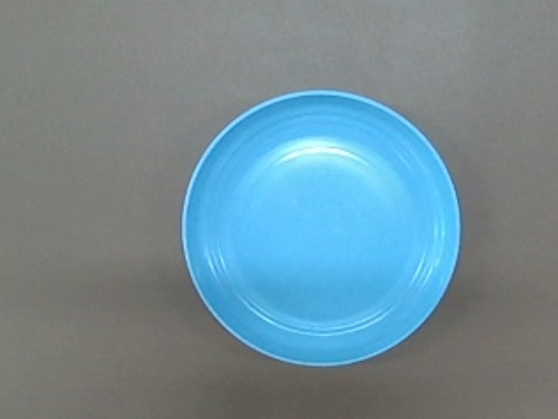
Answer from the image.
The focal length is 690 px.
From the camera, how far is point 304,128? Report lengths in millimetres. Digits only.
503
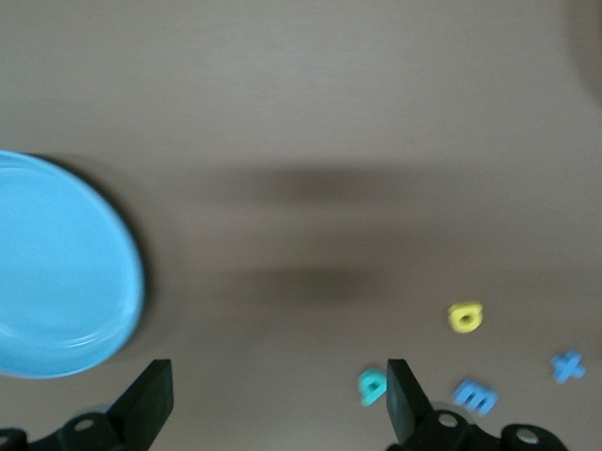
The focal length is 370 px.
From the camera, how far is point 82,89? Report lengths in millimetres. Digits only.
285
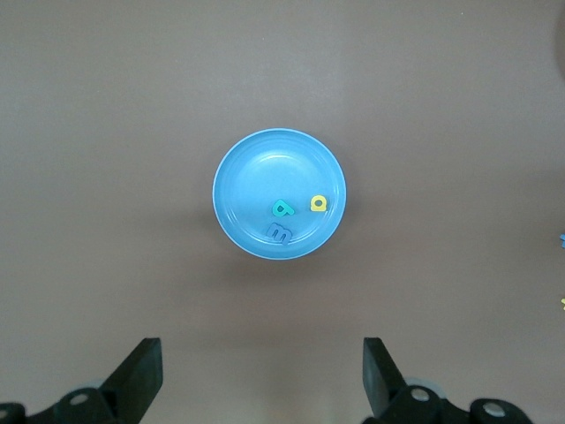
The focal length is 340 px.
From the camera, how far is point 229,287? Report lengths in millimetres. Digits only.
562
